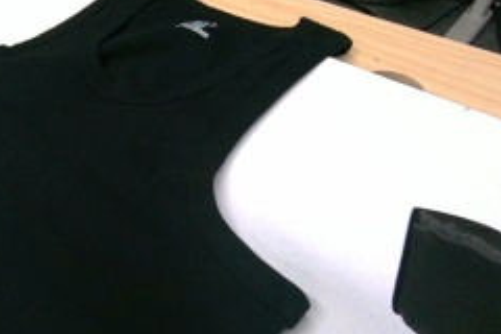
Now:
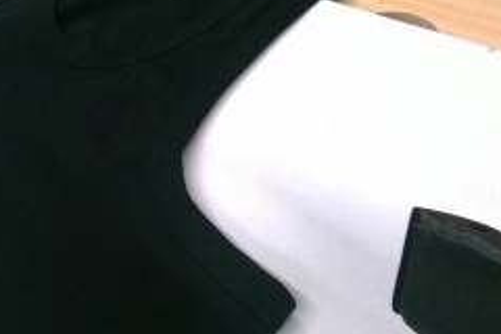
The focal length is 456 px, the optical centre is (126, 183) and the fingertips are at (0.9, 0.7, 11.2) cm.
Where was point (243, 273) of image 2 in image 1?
[265, 278]
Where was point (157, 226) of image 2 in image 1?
[193, 239]
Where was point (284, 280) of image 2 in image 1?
[299, 285]
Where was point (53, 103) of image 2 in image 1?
[98, 131]
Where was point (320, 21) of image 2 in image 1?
[327, 76]
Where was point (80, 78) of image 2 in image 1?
[122, 111]
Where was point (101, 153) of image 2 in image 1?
[143, 176]
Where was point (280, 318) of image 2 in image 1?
[297, 315]
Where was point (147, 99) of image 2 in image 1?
[181, 132]
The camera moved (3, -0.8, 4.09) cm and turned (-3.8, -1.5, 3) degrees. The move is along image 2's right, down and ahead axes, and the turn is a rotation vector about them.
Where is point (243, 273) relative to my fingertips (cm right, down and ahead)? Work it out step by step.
Match in image 1: (265, 278)
Lens distortion: small
With the camera's turn undone = (265, 278) rotated by (3.8, 1.5, -3) degrees = (281, 240)
Shift in x = 281 - 243 = 38 px
Pixels from centre = 281 - 126 = 155 px
Depth = (focal length * move right - pixels from centre * move ahead) / shift = (456 * 3 - 155 * 4.09) / 38 = (1368 - 633.95) / 38 = 734.05 / 38 = 19.3 cm
Right of the camera = (x - centre x) * depth / focal length = (243 - 126) * 19.3 / 456 = 5.0 cm
Down from the camera = (y - centre y) * depth / focal length = (273 - 183) * 19.3 / 456 = 3.8 cm
Offset = (right, down, depth) - fingertips = (5.0, 3.8, 19.3) - (0.9, 0.7, 11.2) = (4.1, 3.1, 8.1) cm
Is that point where the fingertips would close? no
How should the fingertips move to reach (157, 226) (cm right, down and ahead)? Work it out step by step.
Match in image 1: (193, 239)
Lens distortion: small
With the camera's turn undone = (193, 239) rotated by (3.8, 1.5, -3) degrees = (207, 205)
Shift in x = 207 - 157 = 50 px
Pixels from centre = 207 - 126 = 81 px
Depth = (focal length * move right - pixels from centre * move ahead) / shift = (456 * 3 - 81 * 4.09) / 50 = (1368 - 331.29) / 50 = 1036.71 / 50 = 20.7 cm
Right of the camera = (x - centre x) * depth / focal length = (157 - 126) * 20.7 / 456 = 1.4 cm
Down from the camera = (y - centre y) * depth / focal length = (226 - 183) * 20.7 / 456 = 2.0 cm
Offset = (right, down, depth) - fingertips = (1.4, 2.0, 20.7) - (0.9, 0.7, 11.2) = (0.5, 1.3, 9.5) cm
Is that point where the fingertips would close? no
